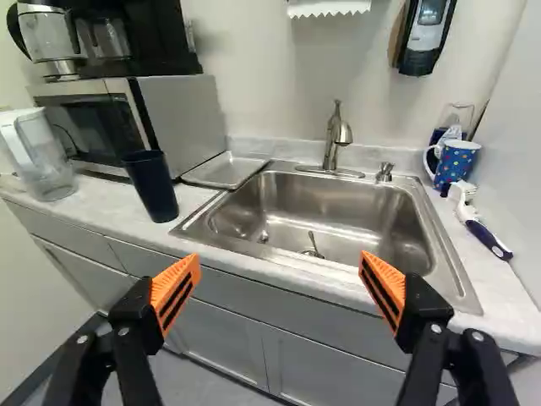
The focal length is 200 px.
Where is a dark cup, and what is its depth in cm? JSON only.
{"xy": [151, 185], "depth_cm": 46.4}
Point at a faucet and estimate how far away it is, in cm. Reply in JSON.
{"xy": [336, 139], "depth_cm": 52.1}
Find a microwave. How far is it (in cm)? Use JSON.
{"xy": [139, 123], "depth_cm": 54.1}
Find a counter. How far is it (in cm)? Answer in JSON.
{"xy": [101, 216], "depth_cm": 55.7}
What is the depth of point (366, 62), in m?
0.65
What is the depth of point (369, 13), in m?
0.58
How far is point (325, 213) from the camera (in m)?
0.80
